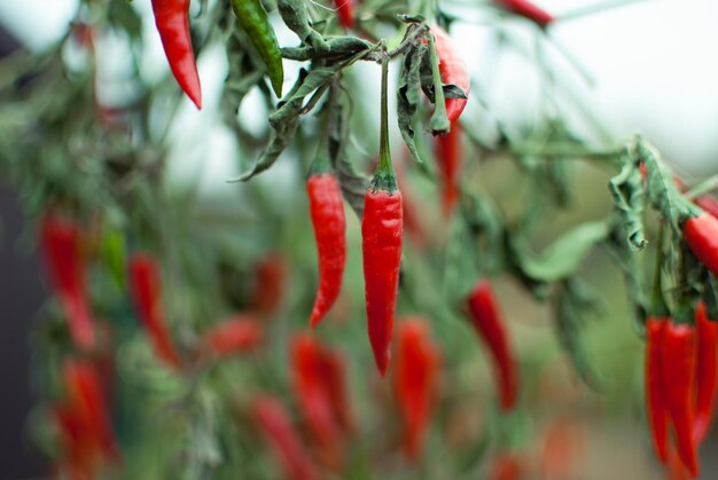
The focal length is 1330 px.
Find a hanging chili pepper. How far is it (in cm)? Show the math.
Pixel: (382, 243)
Edge pixels: (382, 376), (384, 60)
Span in the image = sqrt((384 - 382)^2 + (376 - 60)^2) = 316 px
Actual span: about 8.6 cm
Depth = focal length * actual span / span in the image = 1330 * 8.6 / 316 = 36.2 cm
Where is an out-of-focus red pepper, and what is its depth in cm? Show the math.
Pixel: (415, 382)
Edge pixels: (414, 461), (416, 317)
Span in the image = sqrt((416 - 414)^2 + (461 - 317)^2) = 144 px
Actual span: about 6.0 cm
Depth = focal length * actual span / span in the image = 1330 * 6.0 / 144 = 55.4 cm
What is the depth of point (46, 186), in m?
0.562
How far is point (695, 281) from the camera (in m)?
0.398
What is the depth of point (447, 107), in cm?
35.6
